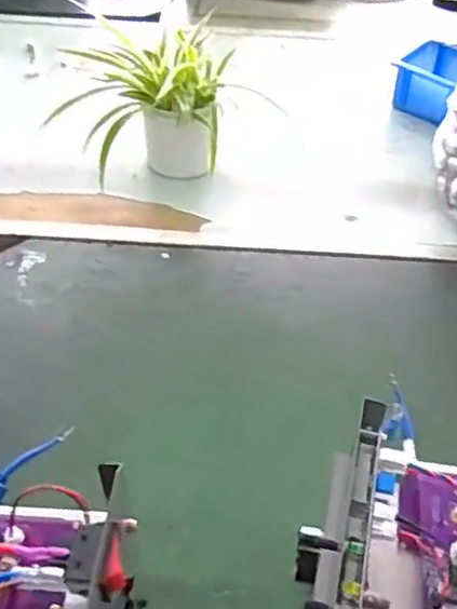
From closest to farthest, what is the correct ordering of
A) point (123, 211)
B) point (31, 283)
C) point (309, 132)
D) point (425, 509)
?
1. point (425, 509)
2. point (31, 283)
3. point (123, 211)
4. point (309, 132)

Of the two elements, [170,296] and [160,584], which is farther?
[170,296]

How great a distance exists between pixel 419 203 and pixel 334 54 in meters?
0.44

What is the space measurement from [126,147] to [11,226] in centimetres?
16.7

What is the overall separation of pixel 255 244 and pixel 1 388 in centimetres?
31.2

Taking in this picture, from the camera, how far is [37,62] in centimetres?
104.6

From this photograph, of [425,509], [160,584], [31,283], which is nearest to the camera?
[425,509]

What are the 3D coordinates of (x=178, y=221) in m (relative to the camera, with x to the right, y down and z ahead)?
(-0.058, -0.097, 0.794)

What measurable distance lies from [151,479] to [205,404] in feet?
0.39

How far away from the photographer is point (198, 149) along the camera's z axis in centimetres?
80.3

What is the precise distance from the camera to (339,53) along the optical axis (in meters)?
1.13

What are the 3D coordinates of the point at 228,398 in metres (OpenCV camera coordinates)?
(0.000, 0.090, 0.662)

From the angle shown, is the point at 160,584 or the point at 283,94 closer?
the point at 160,584

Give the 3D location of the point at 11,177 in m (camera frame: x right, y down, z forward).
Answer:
(-0.262, -0.154, 0.830)

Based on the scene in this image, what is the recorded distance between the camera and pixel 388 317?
0.69m

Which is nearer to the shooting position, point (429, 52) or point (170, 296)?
point (170, 296)

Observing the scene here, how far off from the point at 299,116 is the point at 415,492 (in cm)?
67.0

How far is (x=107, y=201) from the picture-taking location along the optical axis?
2.667 feet

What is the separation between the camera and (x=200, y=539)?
1.745ft

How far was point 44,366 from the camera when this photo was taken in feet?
2.14

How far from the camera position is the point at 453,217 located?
784 mm

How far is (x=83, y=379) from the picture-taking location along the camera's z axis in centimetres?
65.6

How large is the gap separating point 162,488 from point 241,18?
0.92 metres
